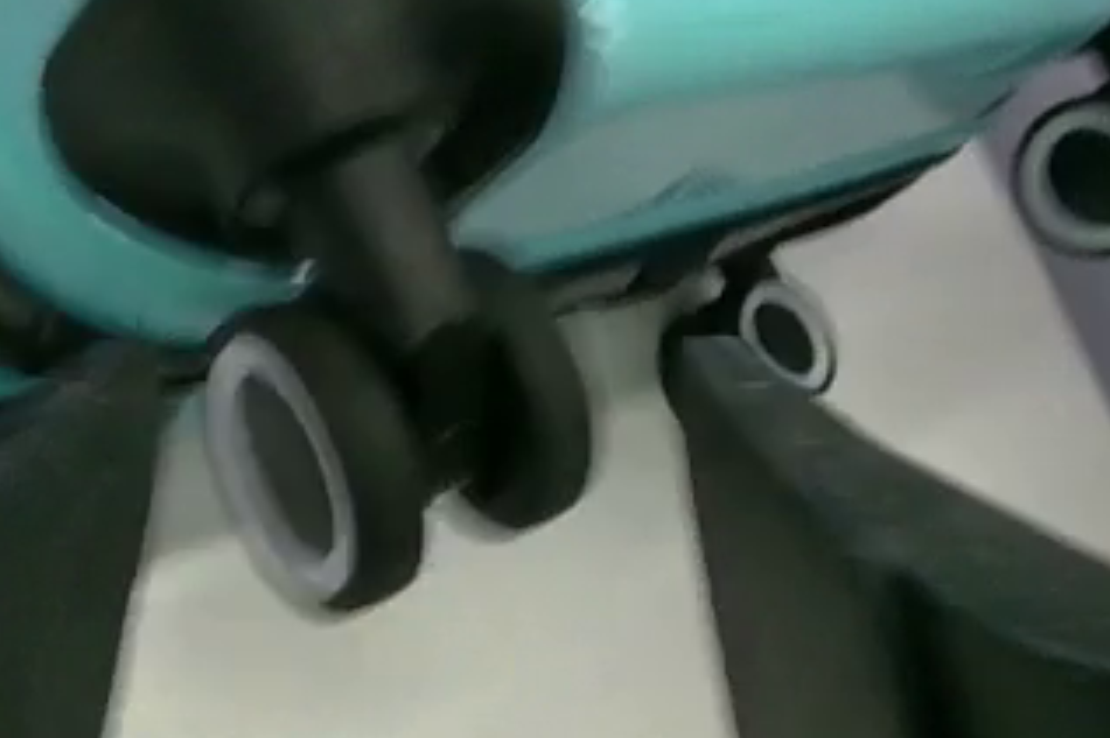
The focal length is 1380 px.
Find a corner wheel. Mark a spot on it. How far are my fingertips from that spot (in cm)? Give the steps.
Where the fingertips would meet: at (404, 359), depth: about 14.9 cm
Corner wheel: at (337, 452), depth: about 20.6 cm
Forward = object depth - fingertip depth = 20.6 - 14.9 = 5.7 cm
Right of the fingertips: about -1.2 cm
Down from the fingertips: about 2.0 cm
Distance = sqrt(forward^2 + right^2 + down^2) = sqrt(5.7^2 + (-1.2)^2 + 2.0^2) = 6.2 cm
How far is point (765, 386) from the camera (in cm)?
12.7
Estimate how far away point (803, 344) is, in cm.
53.5
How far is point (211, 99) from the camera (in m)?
0.219
